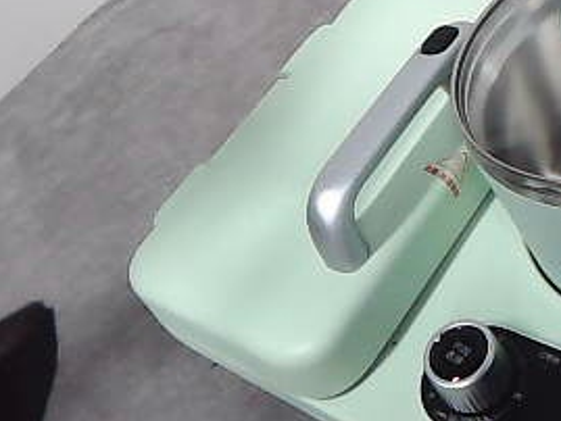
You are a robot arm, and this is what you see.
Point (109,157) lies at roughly 0.787 m from the camera.
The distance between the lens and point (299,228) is 0.472 m.
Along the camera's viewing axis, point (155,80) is 0.835 m out.
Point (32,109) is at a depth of 0.914 m.
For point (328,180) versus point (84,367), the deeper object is point (84,367).
